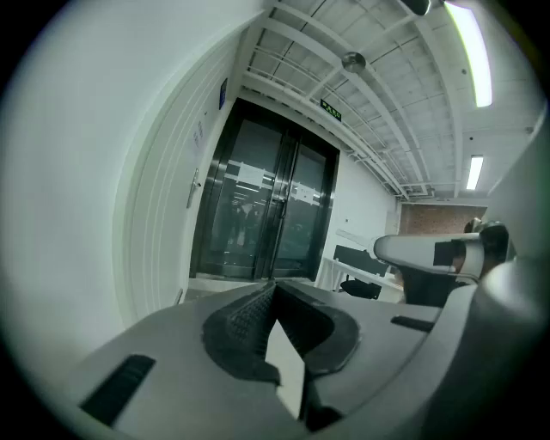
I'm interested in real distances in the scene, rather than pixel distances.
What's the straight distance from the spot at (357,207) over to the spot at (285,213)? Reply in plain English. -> They're about 1.60 m apart.
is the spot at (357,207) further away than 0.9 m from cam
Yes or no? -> Yes
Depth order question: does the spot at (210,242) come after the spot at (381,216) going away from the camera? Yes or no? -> No
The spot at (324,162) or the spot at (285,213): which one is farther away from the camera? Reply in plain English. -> The spot at (324,162), by depth.
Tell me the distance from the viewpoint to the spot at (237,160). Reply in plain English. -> Somewhere near 1.52 m.
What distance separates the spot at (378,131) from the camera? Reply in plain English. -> 1.45 m, roughly.
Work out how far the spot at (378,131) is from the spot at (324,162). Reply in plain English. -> It comes to 1.04 m.
